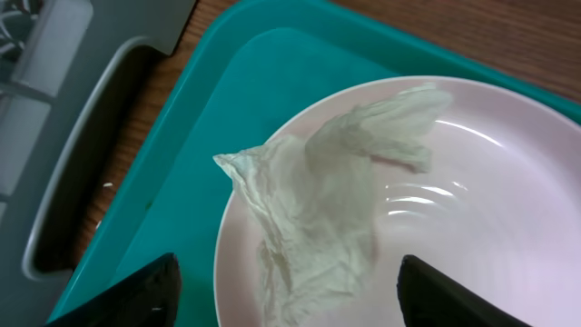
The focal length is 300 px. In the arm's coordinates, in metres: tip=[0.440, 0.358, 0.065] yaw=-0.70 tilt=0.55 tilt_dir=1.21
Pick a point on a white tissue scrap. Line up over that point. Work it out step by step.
White tissue scrap: at (303, 178)
Spot straight below the gripper: (310, 239)
Gap right in the image ≈ -0.003 m
Gap up in the image ≈ 0.031 m
Image right, in the arm's axes = (cos(yaw), sin(yaw)) = (cos(-0.70), sin(-0.70)) = (0.765, -0.644)
Image up, in the arm's axes = (-sin(yaw), cos(yaw)) = (0.644, 0.765)
Move = gap right · image right + gap up · image up = -0.003 · (0.765, -0.644) + 0.031 · (0.644, 0.765) = (0.018, 0.026) m
Target = tip + move = (0.440, 0.358) + (0.018, 0.026) = (0.458, 0.384) m
Length of the move = √(0.018² + 0.026²) = 0.032 m
Lined up already (within 0.02 m)? 0.032 ≥ 0.02, so no
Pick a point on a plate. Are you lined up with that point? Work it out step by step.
Plate: at (483, 216)
Spot straight below the gripper: (310, 239)
Gap right in the image ≈ 0.082 m
Gap up in the image ≈ 0.014 m
Image right, in the arm's axes = (cos(yaw), sin(yaw)) = (cos(-0.70), sin(-0.70)) = (0.765, -0.644)
Image up, in the arm's axes = (-sin(yaw), cos(yaw)) = (0.644, 0.765)
Move = gap right · image right + gap up · image up = 0.082 · (0.765, -0.644) + 0.014 · (0.644, 0.765) = (0.072, -0.042) m
Target = tip + move = (0.440, 0.358) + (0.072, -0.042) = (0.512, 0.316) m
Length of the move = √(0.072² + (-0.042)²) = 0.083 m
Lined up (within 0.02 m)? 0.083 ≥ 0.02, so no
